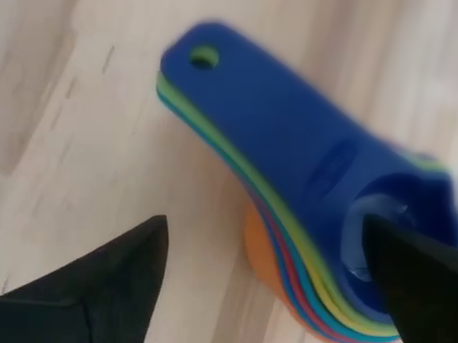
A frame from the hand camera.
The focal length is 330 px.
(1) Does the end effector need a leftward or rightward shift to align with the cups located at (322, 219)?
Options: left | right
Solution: right
